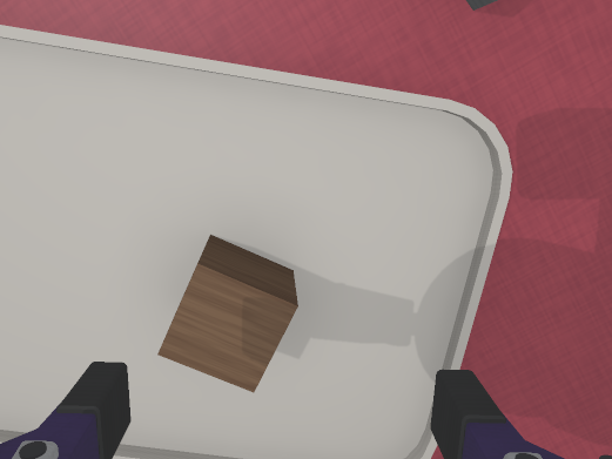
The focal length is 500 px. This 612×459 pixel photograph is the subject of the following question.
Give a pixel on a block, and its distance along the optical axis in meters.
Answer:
(231, 315), 0.196 meters

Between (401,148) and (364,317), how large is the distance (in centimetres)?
8.3

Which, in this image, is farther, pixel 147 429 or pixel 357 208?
pixel 147 429

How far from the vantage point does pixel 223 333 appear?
0.198 metres

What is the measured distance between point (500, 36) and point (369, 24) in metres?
0.057

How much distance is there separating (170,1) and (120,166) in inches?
2.84

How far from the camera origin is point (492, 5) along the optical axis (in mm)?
217

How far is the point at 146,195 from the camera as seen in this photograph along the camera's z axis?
224mm

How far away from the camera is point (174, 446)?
0.847 feet

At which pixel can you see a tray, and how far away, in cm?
[118,220], 22.6 cm

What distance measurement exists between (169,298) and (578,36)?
215 millimetres

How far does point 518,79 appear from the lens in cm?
22.6

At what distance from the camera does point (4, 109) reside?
210 mm

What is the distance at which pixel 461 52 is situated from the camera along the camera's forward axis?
22.1 centimetres

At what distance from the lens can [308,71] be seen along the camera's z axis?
0.218 m

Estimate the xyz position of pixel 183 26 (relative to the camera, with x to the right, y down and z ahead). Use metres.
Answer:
(-0.051, -0.085, 0.210)

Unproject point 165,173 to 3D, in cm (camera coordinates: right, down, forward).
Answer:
(-6.3, -2.5, 22.2)
